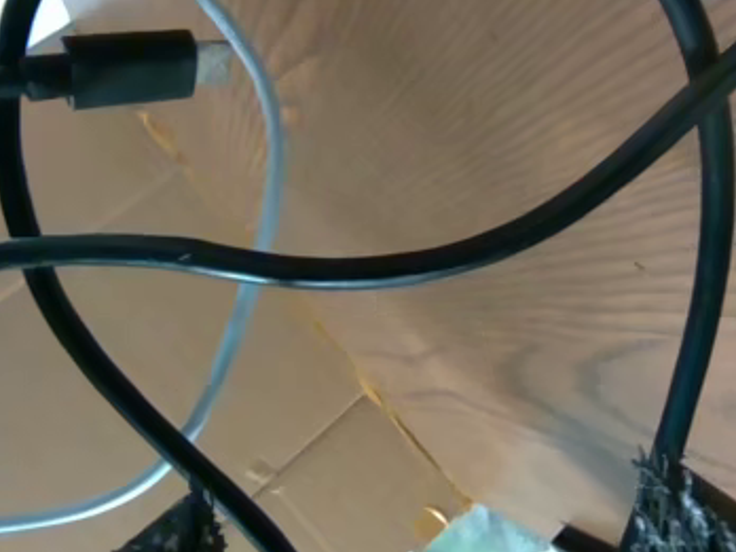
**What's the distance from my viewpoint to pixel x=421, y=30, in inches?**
~9.5in.

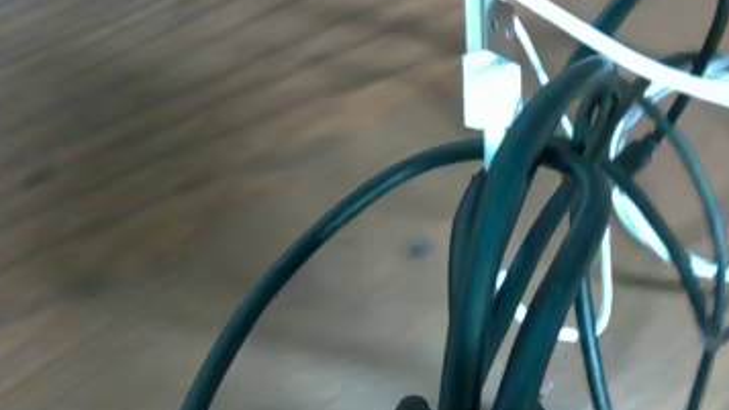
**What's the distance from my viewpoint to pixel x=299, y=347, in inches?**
~10.0in.

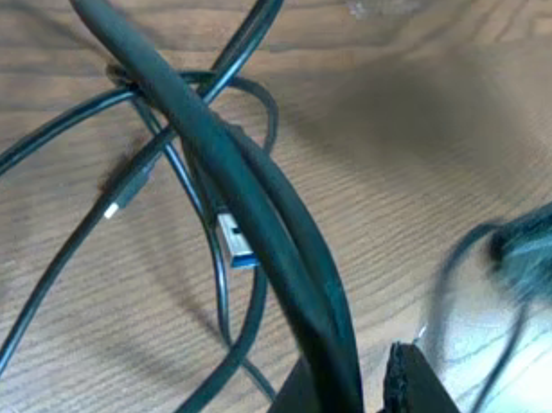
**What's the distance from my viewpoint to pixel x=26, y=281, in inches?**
~10.5in.

